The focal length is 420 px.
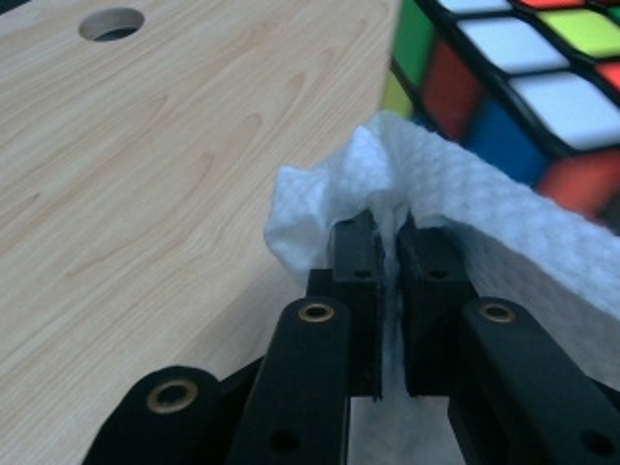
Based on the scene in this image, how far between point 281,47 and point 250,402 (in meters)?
0.300

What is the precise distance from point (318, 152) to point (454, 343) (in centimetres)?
18.6

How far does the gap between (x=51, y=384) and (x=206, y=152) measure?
0.139 m

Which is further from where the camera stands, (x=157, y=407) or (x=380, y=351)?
(x=380, y=351)

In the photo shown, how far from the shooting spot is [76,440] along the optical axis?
0.549ft

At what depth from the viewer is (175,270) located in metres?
0.208

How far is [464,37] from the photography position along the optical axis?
0.236 feet

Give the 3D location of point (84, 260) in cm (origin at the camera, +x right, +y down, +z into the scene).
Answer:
(-11.0, 1.4, 21.4)

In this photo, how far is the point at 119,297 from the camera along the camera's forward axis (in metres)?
0.201

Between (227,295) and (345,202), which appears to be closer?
(345,202)

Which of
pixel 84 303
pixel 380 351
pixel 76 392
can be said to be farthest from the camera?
pixel 84 303

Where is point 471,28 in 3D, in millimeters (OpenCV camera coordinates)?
(29, -37, 73)

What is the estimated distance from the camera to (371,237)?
0.091m

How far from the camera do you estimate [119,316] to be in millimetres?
196

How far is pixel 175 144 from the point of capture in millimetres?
257

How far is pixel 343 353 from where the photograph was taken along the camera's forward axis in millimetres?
62

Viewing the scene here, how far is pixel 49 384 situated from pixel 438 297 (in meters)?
0.176

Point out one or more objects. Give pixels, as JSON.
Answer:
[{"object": "white wet wipe", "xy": [512, 241]}]
